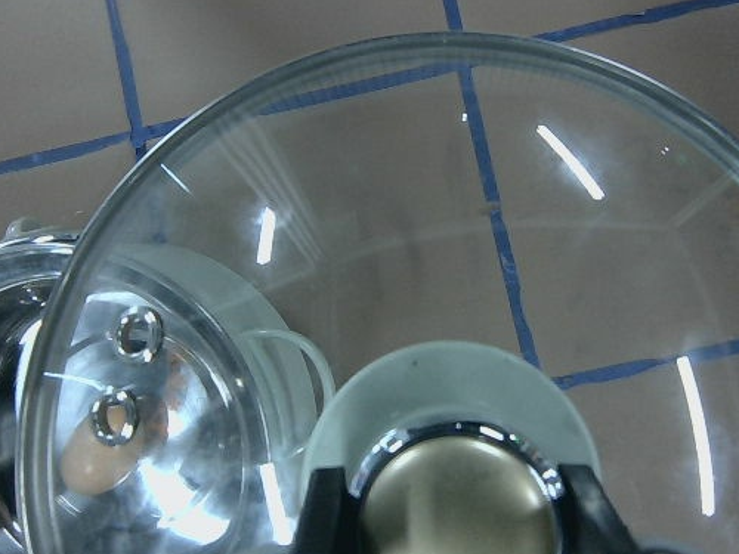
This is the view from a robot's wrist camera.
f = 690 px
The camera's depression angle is 84 degrees.
